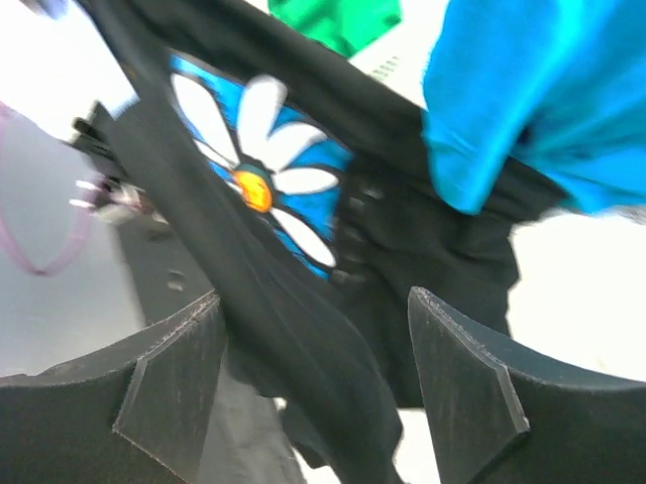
sensor-to-surface at (550, 382) distance - 2.5 inches.
3D dist the surface at (452, 272) to the surface at (147, 214) - 15.5 inches.
the surface at (452, 272) camera distance - 15.0 inches.
the surface at (147, 214) depth from viewpoint - 20.8 inches.
